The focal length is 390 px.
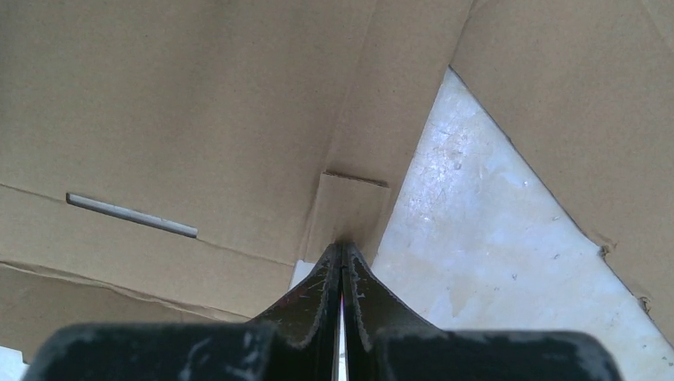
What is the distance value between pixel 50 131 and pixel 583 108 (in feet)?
0.630

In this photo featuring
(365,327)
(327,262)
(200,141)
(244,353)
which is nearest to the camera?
(244,353)

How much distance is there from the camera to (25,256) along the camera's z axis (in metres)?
0.160

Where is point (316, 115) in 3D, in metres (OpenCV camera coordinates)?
(-0.007, -0.026, 0.136)

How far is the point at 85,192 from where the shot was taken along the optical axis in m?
0.149

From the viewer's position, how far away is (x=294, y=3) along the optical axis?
0.411 feet

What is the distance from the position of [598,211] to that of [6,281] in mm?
242

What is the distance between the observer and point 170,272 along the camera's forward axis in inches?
6.27

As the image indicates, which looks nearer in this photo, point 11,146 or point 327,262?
point 327,262

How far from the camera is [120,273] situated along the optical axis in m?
0.161

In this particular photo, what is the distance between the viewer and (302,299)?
8.9 cm

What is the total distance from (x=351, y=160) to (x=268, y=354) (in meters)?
0.110

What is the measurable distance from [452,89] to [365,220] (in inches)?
2.25

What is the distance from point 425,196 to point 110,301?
139 mm

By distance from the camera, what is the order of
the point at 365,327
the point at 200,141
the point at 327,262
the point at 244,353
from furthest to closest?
the point at 200,141
the point at 327,262
the point at 365,327
the point at 244,353

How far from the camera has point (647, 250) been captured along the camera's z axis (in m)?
0.148

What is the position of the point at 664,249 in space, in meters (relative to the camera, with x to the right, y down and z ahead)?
(0.132, 0.024, 0.148)

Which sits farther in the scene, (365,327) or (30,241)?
(30,241)

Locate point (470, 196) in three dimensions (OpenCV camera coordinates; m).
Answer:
(0.051, 0.002, 0.145)

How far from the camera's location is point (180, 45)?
0.428 feet

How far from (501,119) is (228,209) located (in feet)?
0.349

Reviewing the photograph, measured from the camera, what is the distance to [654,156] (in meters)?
0.137
